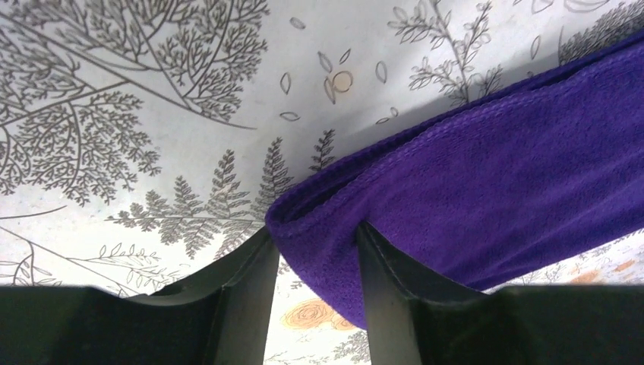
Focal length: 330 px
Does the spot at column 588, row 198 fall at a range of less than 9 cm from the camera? No.
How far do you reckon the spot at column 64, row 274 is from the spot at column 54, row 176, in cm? 5.4 cm.
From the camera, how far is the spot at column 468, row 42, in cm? 11.3 cm.
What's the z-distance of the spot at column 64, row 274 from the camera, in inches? 5.3 in.
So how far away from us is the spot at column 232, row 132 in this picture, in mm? 112 mm.
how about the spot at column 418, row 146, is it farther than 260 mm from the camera No.
